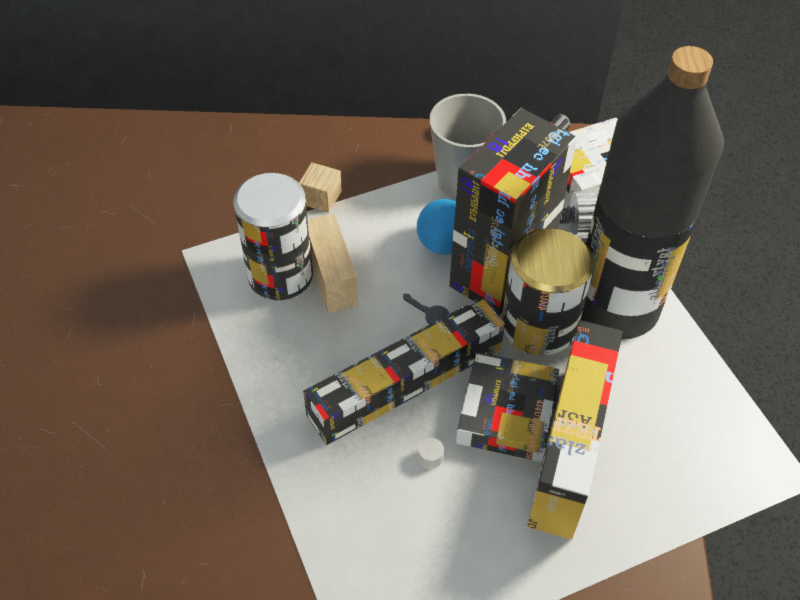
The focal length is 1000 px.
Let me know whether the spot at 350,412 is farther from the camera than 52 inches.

no

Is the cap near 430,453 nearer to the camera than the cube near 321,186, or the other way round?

cap

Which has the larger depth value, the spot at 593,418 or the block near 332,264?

block near 332,264

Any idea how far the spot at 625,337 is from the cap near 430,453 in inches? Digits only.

9.2

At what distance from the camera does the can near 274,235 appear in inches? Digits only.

35.9

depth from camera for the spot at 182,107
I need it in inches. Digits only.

59.6

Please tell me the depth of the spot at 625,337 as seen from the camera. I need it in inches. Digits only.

38.2

